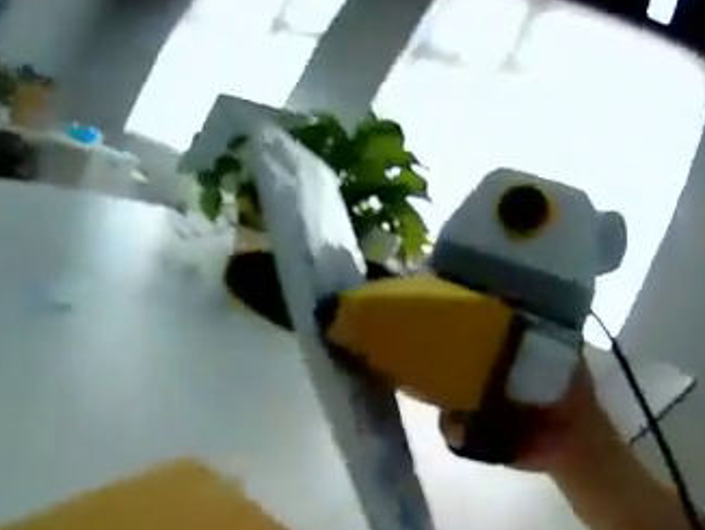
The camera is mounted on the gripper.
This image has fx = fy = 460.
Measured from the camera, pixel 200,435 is 0.3 m away.
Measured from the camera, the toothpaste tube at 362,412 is 0.1 m away.
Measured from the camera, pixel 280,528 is 0.2 m away.
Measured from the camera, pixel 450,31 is 2.6 m away.
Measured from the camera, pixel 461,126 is 2.5 m away.
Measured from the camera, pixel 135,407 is 0.3 m away.
